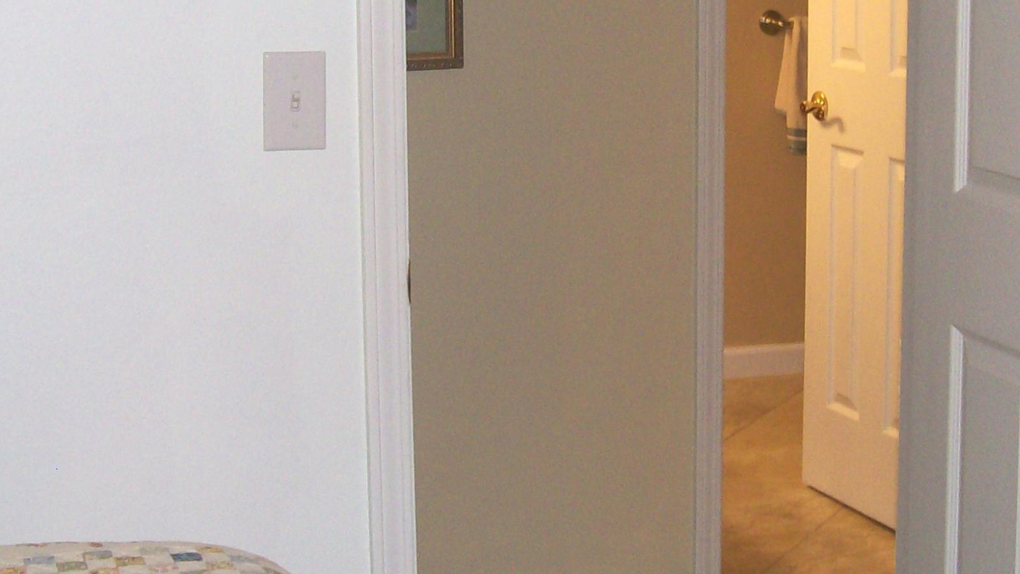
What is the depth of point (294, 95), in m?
2.49
